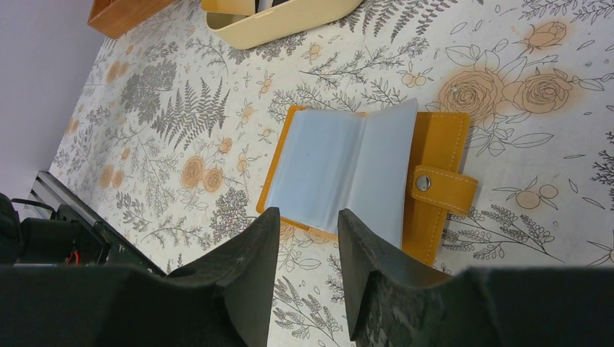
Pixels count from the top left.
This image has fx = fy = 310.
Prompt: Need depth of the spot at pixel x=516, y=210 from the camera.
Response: The camera is 18.1 cm from the spot at pixel x=516, y=210.

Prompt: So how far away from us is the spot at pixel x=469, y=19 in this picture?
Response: 22.5 cm.

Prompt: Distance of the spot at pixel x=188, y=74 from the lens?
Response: 42.1 cm, roughly.

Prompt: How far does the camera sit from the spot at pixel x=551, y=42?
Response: Estimated at 19.3 cm.

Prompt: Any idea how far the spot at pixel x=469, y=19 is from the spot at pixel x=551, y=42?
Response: Around 5.6 cm, point to point.

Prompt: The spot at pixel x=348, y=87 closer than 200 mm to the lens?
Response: nope

